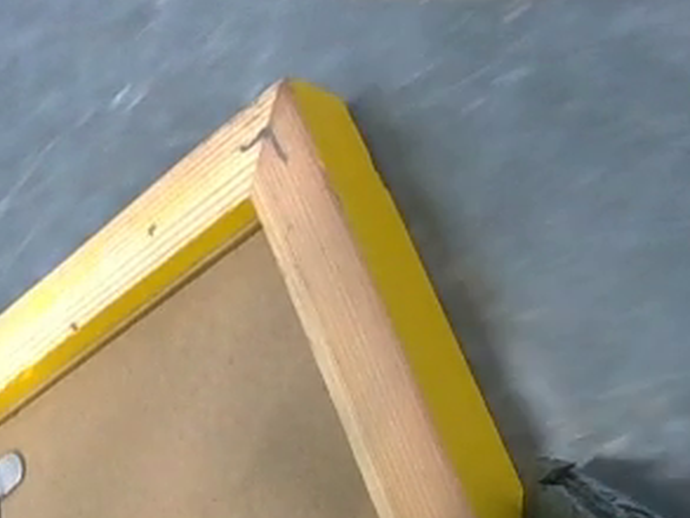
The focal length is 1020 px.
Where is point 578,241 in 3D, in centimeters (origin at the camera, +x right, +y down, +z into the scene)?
(3.5, -0.2, 16.1)

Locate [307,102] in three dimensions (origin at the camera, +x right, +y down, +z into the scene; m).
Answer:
(-0.007, -0.026, 0.174)

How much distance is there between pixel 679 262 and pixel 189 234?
0.265 ft

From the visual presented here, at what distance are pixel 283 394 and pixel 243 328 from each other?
0.60 inches

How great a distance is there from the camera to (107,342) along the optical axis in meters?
0.205

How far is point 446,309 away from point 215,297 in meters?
0.046

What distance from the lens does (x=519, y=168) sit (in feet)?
0.552

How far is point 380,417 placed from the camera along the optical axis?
153mm

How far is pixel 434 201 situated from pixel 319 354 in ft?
0.115

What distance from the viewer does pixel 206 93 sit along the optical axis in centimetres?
21.0

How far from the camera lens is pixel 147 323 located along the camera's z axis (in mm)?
201

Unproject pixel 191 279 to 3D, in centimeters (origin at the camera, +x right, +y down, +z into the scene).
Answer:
(-3.0, 0.4, 19.5)

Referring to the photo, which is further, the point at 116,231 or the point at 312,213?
the point at 116,231

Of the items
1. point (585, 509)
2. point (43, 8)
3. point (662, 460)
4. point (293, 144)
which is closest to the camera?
point (585, 509)

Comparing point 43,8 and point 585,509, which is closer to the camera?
point 585,509

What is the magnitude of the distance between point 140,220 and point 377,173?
0.044 m

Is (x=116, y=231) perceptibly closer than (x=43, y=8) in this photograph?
Yes

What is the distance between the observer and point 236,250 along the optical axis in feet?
0.622

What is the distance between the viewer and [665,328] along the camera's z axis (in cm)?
15.1

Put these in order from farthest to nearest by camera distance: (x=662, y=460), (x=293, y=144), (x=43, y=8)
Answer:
(x=43, y=8), (x=293, y=144), (x=662, y=460)

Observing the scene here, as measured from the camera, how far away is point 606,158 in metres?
0.160

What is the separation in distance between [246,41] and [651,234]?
0.091 metres

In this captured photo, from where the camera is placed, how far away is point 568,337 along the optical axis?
0.159 meters
